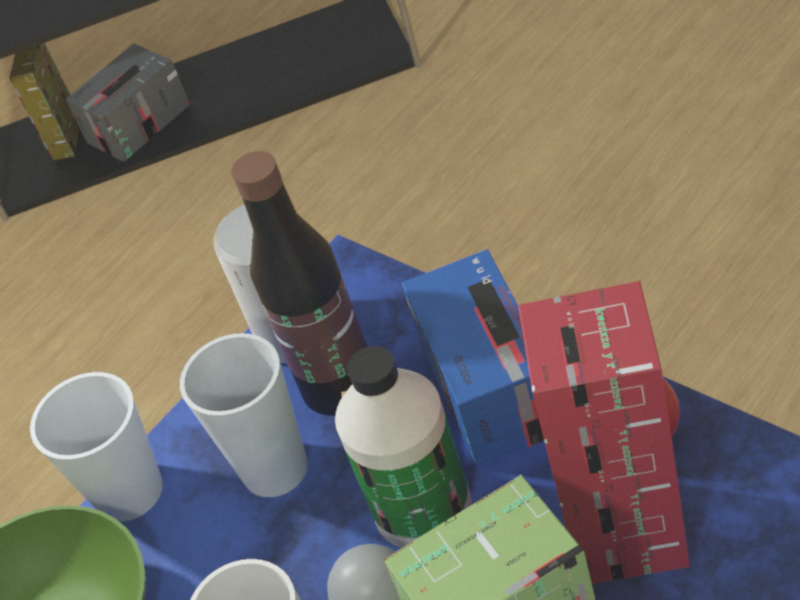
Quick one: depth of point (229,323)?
Looks like 2.06 m.
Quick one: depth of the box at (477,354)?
Looks like 1.04 m.
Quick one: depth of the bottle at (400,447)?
Looks like 0.96 m.
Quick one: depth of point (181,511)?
Looks like 1.11 m.
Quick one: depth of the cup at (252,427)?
Looks like 1.02 m.
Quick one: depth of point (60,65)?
Looks like 2.55 m.
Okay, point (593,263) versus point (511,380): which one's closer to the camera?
It looks like point (511,380) is nearer.
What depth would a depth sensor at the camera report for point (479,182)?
2.14 m.
